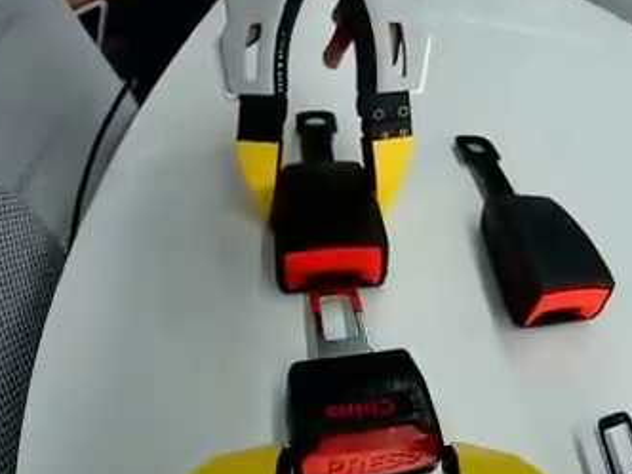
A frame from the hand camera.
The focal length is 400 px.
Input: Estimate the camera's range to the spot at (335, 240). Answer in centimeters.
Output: 17.4 centimeters
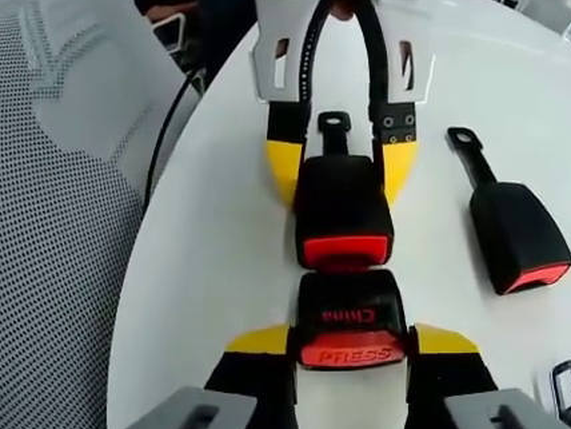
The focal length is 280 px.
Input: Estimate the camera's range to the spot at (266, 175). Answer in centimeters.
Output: 21.1 centimeters
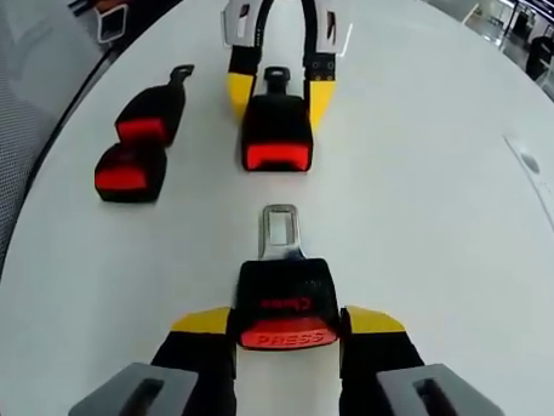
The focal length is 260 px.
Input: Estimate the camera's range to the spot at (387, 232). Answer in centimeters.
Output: 16.7 centimeters
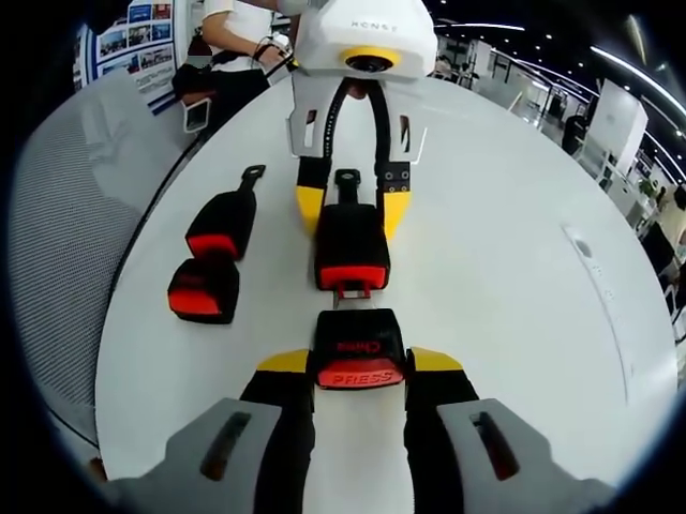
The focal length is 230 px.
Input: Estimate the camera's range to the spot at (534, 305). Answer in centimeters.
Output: 15.8 centimeters
